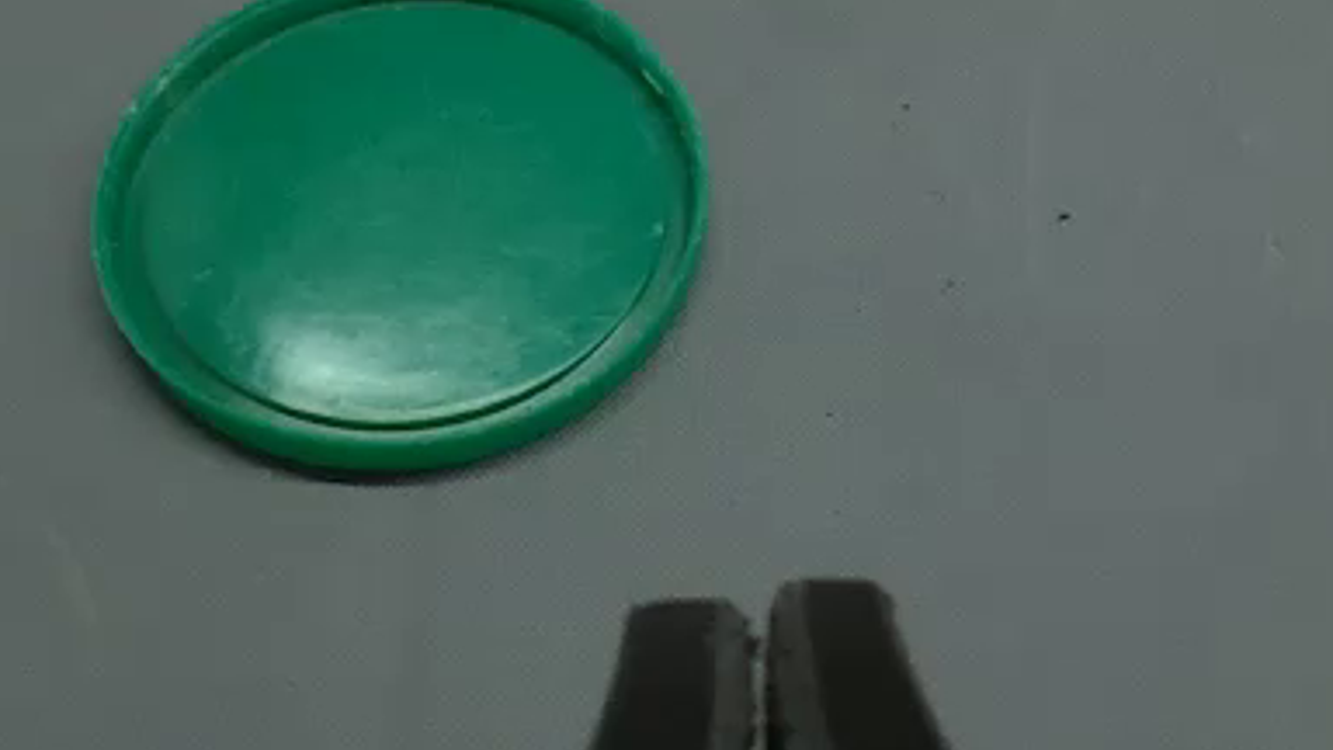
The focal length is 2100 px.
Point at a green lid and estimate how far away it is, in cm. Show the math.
Pixel: (400, 210)
Edge pixels: (95, 217), (702, 217)
Apparent size = 702 - 95 = 607 px
Actual size ≈ 8.5 cm
Depth = focal length × actual size / apparent size = 2100 × 8.5 / 607 = 29.4 cm
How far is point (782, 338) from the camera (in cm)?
28.9
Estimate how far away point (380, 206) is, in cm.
30.2
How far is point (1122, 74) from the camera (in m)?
0.315
